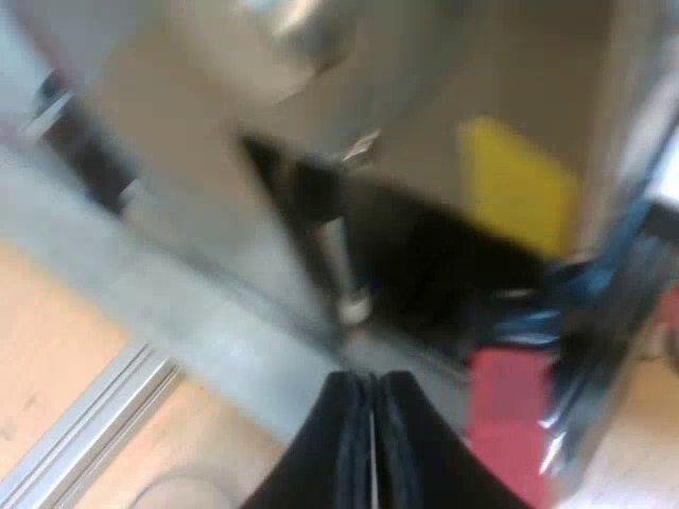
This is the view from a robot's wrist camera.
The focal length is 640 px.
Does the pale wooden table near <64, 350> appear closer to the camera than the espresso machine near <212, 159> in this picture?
no
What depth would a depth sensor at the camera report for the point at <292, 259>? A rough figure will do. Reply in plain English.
Close to 29 cm.
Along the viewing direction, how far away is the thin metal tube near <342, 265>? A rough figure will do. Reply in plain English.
Maybe 29 cm.
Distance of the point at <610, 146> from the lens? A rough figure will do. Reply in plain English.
About 13 cm from the camera.
